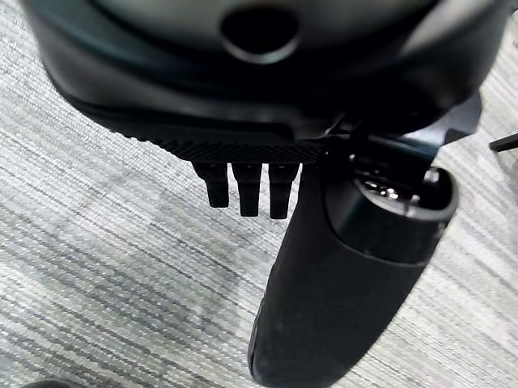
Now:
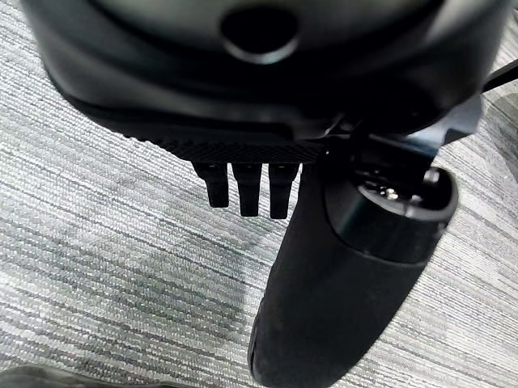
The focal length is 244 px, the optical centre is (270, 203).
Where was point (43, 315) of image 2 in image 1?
[37, 311]
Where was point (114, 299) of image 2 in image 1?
[110, 305]
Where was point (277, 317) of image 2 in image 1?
on the gripper
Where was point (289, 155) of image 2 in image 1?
on the gripper
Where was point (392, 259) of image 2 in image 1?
on the gripper
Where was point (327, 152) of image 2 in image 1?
on the gripper
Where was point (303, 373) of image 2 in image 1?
on the gripper
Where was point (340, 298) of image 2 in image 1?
on the gripper
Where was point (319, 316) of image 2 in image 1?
on the gripper
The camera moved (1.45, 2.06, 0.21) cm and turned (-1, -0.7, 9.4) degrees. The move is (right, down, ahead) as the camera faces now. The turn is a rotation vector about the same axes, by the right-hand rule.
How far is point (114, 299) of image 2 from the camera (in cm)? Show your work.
Same point in image 1: (110, 305)
Lens distortion: small
Without the rotation = (110, 305) rotated by (1, 0.7, -9.4) degrees = (134, 323)
Shift in y = 323 − 299 = 24 px
Pixels from centre = 323 − 203 = 120 px
Depth = (focal length × move down − pixels from centre × move ahead) / shift = (244 × 2.06 − 120 × 0.21) / 24 = (502.64 − 25.2) / 24 = 477.44 / 24 = 19.9 cm
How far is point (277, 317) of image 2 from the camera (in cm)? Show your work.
Same point in image 1: it moves with the camera, so can't triangulate
Depth ≈ 7.9 cm
